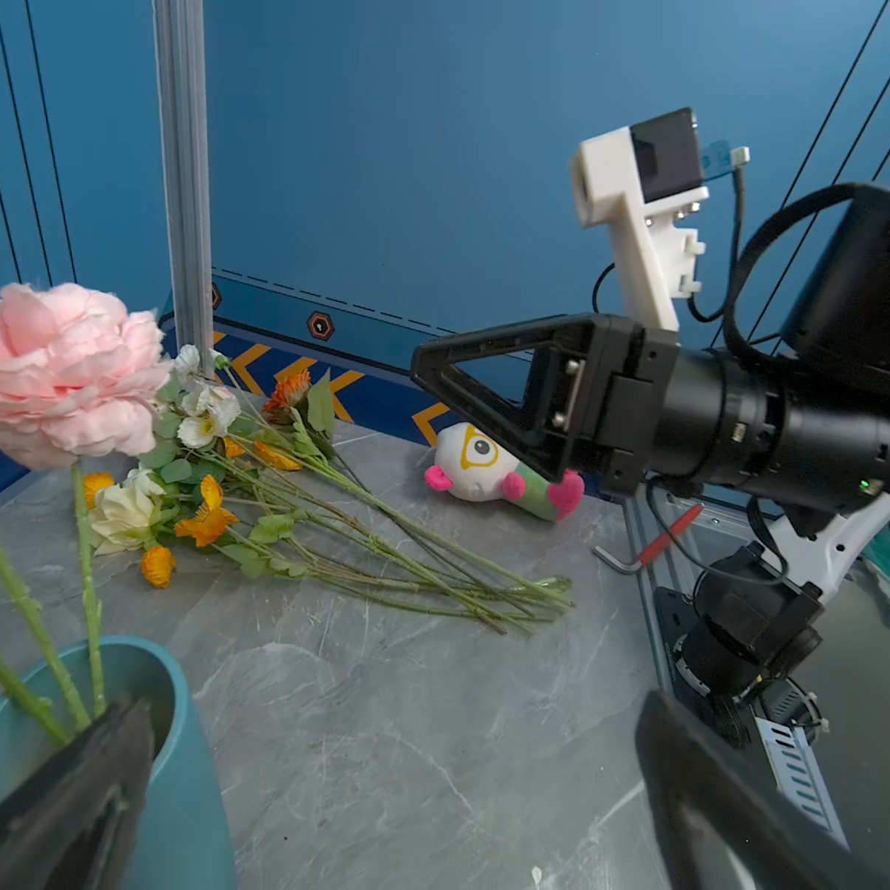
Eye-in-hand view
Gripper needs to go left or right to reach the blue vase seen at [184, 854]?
Left
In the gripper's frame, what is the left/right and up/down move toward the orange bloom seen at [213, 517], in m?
Left 0.171 metres, then down 0.196 metres
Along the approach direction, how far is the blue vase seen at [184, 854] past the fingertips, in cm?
~5.3 centimetres
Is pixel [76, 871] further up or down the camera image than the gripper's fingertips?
Down
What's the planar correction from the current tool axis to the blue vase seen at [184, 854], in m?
Left 0.087 metres, then down 0.152 metres
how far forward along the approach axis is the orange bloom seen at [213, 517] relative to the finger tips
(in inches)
~13.5 inches
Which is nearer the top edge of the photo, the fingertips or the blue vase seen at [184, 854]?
The fingertips
